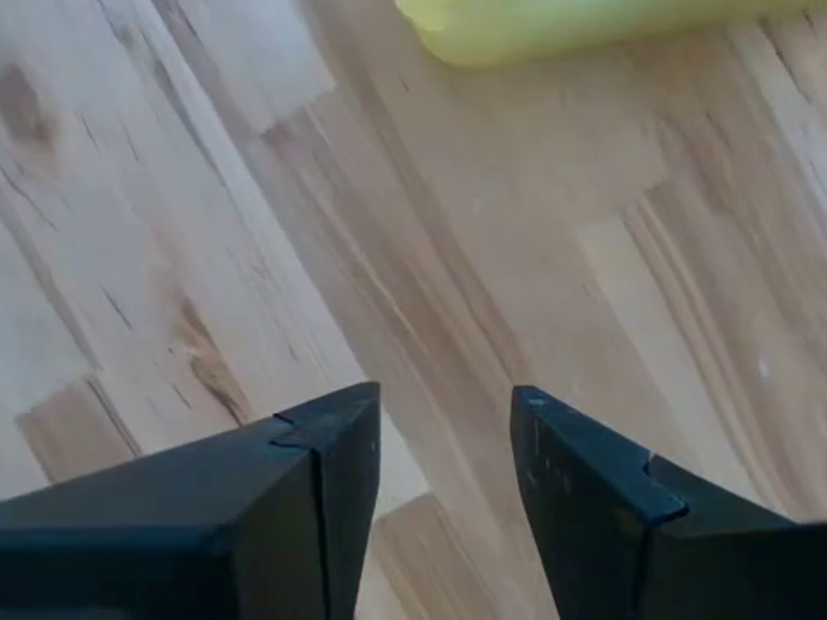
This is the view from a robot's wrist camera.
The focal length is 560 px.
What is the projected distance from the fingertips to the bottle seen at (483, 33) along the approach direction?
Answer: ~0.123 metres
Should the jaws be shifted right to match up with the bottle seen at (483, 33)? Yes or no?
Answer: yes
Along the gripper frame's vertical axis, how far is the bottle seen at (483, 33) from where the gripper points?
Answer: up 0.079 metres
